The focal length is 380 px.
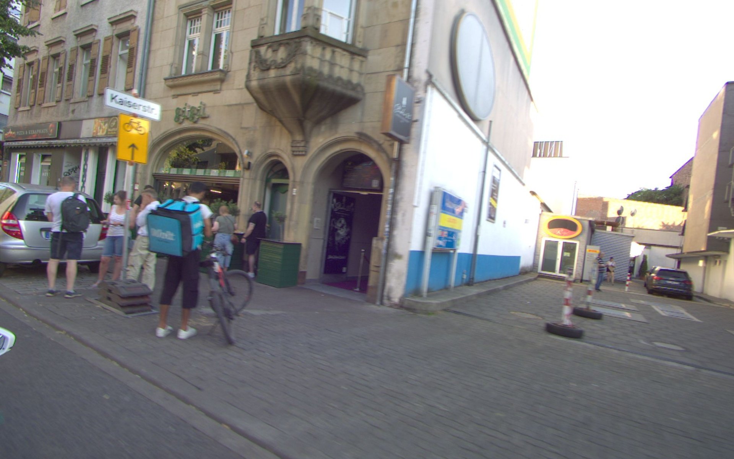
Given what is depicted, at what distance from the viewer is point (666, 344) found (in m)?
7.07

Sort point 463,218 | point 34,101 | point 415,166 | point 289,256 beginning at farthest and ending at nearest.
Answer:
point 34,101 → point 463,218 → point 289,256 → point 415,166

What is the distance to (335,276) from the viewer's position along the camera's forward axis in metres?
10.0

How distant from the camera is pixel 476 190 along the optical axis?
433 inches

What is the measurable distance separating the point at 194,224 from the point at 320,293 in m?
4.39

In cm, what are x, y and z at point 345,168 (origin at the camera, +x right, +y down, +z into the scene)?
(-57, -168, 929)

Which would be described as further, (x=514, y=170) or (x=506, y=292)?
(x=514, y=170)

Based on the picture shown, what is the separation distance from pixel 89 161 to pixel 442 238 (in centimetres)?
1378

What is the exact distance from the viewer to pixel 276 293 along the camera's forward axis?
7660 mm

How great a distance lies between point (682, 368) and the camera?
5.47 metres

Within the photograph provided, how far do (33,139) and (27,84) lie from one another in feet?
12.9

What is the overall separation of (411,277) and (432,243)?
83 centimetres

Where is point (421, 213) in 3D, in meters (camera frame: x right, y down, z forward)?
(1.07, -0.51, 7.64)

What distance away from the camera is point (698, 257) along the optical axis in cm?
2606

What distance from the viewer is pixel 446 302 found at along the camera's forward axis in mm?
7760

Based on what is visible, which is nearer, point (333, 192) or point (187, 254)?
point (187, 254)

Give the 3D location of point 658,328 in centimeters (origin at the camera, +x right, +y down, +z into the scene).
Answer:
(666, 196, 867)

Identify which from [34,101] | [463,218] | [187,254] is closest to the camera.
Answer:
[187,254]

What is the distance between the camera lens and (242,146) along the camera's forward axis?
9950mm

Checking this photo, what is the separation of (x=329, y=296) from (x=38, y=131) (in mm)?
16576

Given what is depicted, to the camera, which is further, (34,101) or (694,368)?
(34,101)

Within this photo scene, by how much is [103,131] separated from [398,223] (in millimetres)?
12151

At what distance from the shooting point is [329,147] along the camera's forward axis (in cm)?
865
